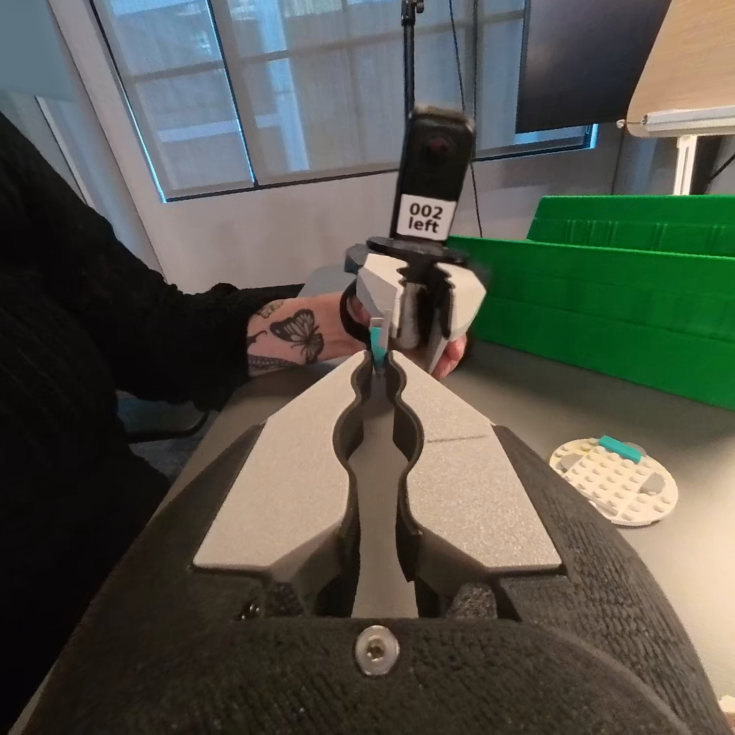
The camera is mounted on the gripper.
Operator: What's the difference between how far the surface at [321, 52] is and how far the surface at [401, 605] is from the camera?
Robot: 89.3 inches
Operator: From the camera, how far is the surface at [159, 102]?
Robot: 104.0 inches
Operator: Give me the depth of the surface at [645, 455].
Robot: 8.5 inches
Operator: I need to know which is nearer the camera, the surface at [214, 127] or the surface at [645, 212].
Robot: the surface at [645, 212]
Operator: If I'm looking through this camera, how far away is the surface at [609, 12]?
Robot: 43.7 inches
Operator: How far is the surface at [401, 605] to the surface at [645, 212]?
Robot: 17.6 inches
